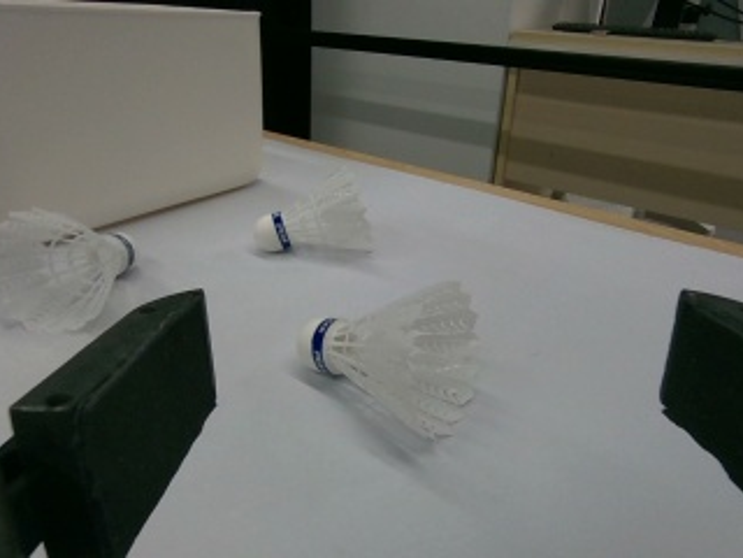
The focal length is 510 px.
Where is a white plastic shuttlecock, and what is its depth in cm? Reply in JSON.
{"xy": [35, 277], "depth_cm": 25.8}
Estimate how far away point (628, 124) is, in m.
1.324
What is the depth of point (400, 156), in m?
1.718
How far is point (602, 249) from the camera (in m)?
0.386
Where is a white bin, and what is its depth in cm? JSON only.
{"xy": [82, 105], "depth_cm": 32.7}
